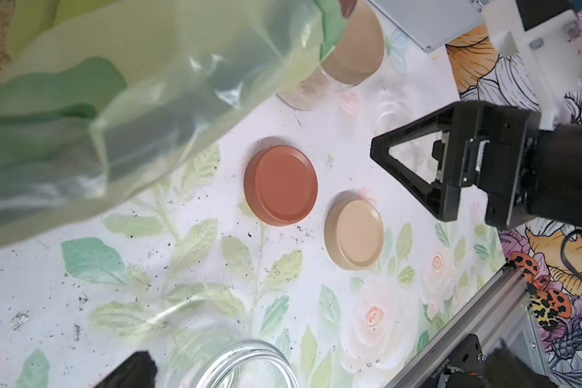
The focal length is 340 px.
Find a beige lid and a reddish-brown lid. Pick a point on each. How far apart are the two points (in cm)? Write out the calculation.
Beige lid: at (354, 222), depth ~ 41.5 cm
Reddish-brown lid: at (279, 176), depth ~ 36.6 cm
Difference in the image plane ~ 9.8 cm
Depth difference = 41.5 - 36.6 = 4.9 cm
Total distance = sqrt(difference in the image plane**2 + depth difference**2) = sqrt(9.8**2 + 4.9**2) = 11.0 cm
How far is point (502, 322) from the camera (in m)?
0.61
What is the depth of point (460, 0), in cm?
49.7
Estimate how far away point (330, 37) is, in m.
0.08
